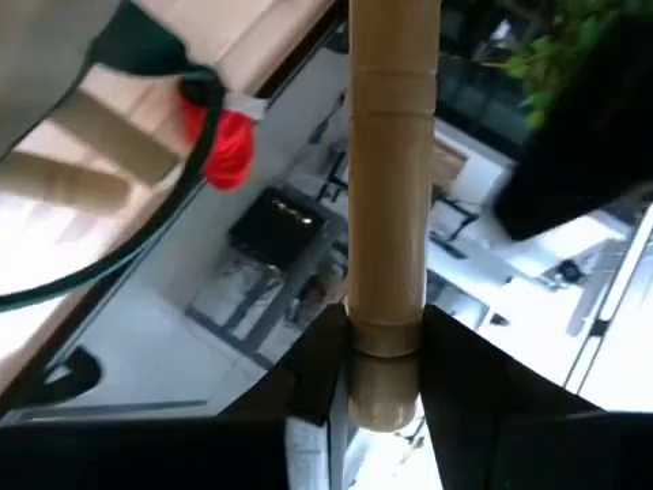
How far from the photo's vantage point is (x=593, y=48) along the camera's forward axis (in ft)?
0.38

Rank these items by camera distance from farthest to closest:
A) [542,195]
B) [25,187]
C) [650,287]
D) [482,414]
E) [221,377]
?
[221,377] > [650,287] > [25,187] > [542,195] > [482,414]

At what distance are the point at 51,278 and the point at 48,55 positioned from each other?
13.43 inches

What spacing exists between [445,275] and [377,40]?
446.6cm

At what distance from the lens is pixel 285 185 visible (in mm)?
3622

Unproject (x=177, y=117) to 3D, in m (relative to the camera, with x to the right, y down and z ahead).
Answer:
(-0.149, -0.127, 0.446)

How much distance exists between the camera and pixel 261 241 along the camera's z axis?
125.61 inches

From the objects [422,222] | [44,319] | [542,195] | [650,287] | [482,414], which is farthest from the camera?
[650,287]

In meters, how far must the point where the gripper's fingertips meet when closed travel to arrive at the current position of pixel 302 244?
3.09

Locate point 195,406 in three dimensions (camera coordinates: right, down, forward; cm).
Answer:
(-142.3, 175.7, 483.5)

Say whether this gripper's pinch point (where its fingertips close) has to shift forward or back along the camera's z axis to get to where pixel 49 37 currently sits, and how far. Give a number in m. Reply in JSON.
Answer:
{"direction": "forward", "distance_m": 0.032}

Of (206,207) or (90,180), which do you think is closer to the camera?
(90,180)

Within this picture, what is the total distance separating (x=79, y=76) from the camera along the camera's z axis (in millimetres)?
144

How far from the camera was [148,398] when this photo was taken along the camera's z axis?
3.63m

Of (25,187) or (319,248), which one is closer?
(25,187)

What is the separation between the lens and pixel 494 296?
4.13 metres

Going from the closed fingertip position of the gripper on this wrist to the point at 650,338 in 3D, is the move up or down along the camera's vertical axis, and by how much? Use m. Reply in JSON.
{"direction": "down", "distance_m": 0.636}

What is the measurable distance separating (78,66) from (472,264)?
4466 mm

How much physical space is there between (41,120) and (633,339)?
149.74 inches

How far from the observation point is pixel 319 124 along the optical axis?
3.50 m

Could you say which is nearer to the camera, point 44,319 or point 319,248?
point 44,319

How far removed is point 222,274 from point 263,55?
9.944 feet

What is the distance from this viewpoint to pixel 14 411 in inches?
17.91

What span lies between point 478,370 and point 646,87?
3.71 inches

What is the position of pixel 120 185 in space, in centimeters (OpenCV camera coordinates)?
(-8.4, -2.4, 18.3)

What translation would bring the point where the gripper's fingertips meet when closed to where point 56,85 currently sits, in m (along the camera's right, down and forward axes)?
(-0.101, -0.069, 0.033)

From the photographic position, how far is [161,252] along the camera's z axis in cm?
255.7
